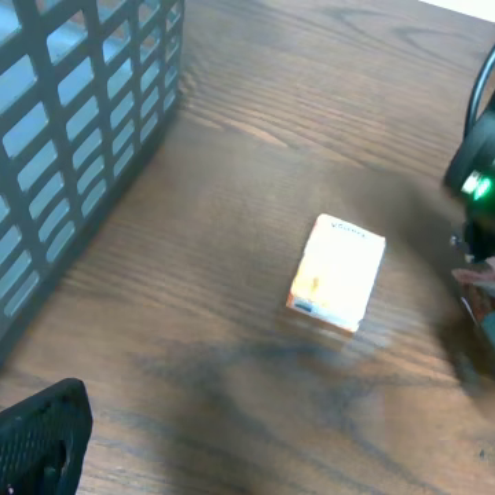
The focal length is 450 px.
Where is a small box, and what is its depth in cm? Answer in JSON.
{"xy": [338, 268], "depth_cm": 31.1}
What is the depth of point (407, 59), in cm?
50.3
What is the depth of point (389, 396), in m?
0.296
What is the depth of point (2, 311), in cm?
23.0
